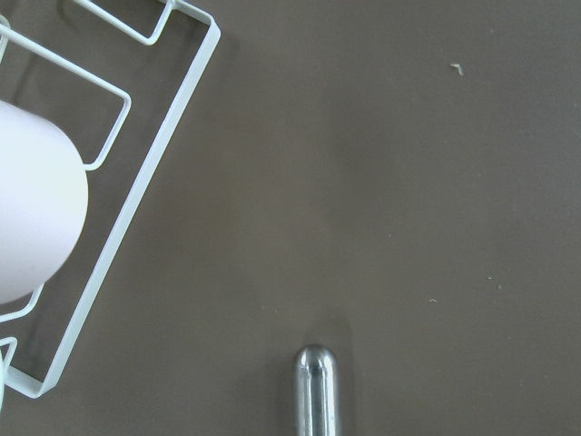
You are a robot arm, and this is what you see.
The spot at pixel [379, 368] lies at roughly 22.9 cm from the camera.
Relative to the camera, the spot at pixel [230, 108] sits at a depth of 23.3 cm.
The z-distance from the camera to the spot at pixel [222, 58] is 23.3 cm.
